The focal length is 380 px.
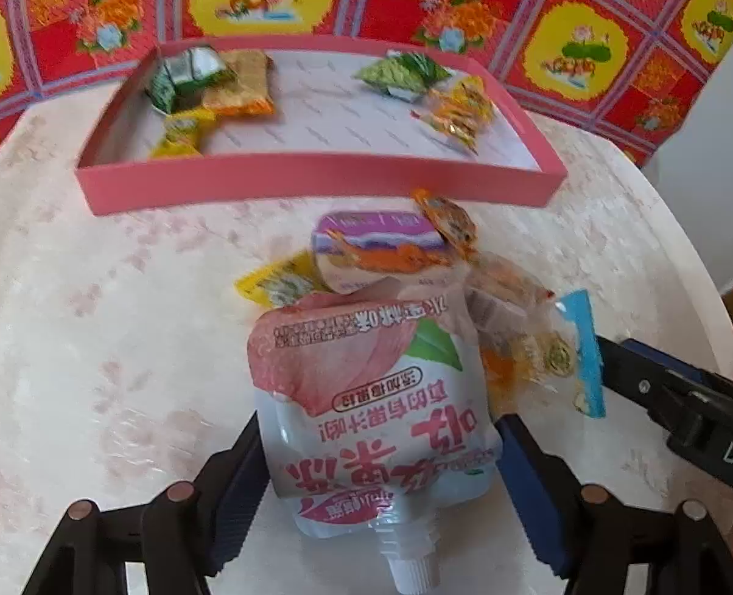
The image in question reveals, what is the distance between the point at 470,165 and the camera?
185 mm

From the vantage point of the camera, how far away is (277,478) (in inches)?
3.48

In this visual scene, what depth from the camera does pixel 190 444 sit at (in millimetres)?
115

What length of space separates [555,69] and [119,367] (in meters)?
0.423

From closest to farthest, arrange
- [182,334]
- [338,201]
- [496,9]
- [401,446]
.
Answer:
[401,446] < [182,334] < [338,201] < [496,9]

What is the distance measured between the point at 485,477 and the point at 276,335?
0.234 feet

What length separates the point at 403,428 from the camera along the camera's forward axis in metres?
0.089

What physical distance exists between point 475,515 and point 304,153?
169 millimetres

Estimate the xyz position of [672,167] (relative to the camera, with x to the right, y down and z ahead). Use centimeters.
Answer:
(44.4, -20.3, 38.7)

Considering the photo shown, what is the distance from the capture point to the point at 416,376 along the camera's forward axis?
0.093m

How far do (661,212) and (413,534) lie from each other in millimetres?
376

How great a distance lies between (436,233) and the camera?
0.169m

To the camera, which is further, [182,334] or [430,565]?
[182,334]

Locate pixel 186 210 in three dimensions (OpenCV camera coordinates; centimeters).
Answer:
(-9.1, -4.5, 16.9)

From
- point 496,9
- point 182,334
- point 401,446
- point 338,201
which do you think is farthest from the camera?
point 496,9

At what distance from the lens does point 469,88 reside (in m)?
0.273

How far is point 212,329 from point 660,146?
57.8 cm

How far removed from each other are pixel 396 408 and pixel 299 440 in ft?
0.085

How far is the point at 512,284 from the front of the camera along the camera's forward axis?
0.508 ft

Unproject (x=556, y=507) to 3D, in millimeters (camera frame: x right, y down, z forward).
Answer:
(40, 44, 63)

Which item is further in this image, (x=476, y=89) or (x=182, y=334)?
(x=476, y=89)

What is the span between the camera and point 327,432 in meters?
0.089

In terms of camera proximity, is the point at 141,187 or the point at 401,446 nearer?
the point at 401,446
